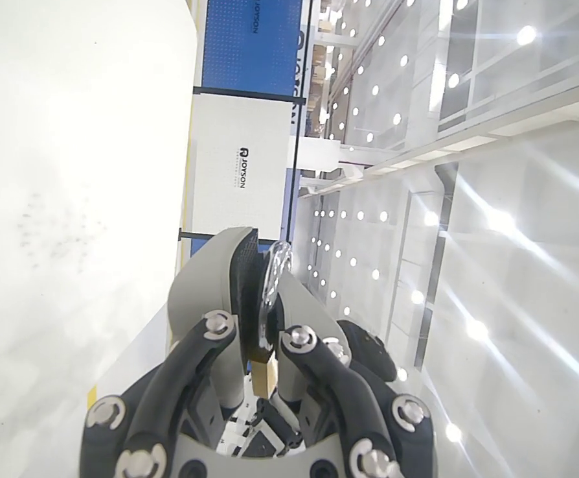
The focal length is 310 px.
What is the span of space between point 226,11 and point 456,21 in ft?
17.515

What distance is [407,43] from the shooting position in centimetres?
726.0

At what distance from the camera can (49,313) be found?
0.849ft

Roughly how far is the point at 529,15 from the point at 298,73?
4.546 m

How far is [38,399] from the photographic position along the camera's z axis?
25.4cm

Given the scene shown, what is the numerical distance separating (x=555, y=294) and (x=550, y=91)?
3.746m

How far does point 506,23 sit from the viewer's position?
5.386 metres

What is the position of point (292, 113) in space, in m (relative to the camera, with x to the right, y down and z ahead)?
(0.027, -1.267, 3.223)

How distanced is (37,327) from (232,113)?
3.245m

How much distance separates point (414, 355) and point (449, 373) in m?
0.935

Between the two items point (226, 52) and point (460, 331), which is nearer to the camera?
point (226, 52)

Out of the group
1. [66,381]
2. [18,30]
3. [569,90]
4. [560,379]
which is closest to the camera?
[18,30]

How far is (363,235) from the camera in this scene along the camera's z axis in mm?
9515

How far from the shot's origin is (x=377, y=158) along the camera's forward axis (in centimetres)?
865.9

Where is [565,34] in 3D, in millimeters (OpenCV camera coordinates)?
(4107, -3054, 4671)

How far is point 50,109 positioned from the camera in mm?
237

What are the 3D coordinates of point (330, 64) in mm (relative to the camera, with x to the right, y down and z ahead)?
(1168, -4979, 9212)

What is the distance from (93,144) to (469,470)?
9.472 meters

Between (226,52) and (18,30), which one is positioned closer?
(18,30)

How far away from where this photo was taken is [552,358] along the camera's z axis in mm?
6164

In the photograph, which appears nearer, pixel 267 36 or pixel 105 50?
pixel 105 50

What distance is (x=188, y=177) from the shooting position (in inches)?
128.82

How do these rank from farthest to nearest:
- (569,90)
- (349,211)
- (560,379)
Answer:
(349,211)
(560,379)
(569,90)
